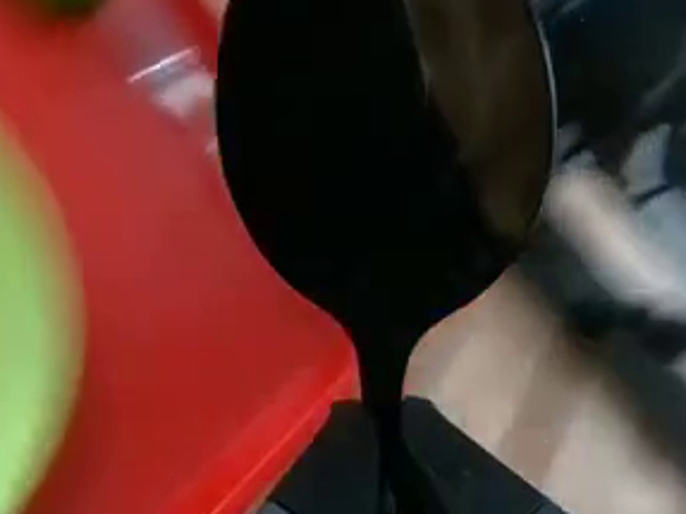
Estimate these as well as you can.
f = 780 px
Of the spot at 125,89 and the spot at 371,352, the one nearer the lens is the spot at 371,352.
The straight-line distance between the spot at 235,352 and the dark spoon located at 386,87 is 291 millimetres.
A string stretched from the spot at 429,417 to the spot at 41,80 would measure 337 millimetres.
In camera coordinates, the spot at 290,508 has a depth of 71 millimetres.
